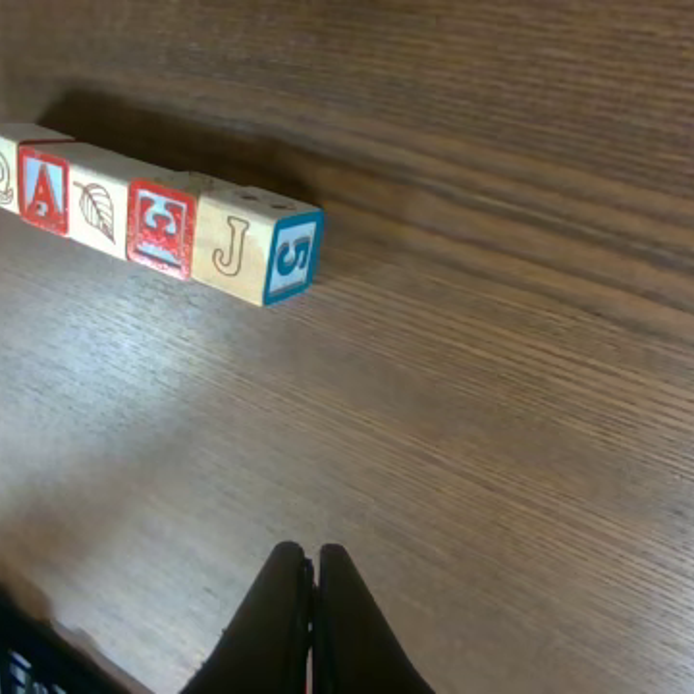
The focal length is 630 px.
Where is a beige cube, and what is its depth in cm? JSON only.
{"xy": [259, 228], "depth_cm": 19.3}
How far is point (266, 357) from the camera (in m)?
0.246
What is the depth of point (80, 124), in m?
0.262
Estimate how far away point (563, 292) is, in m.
0.180
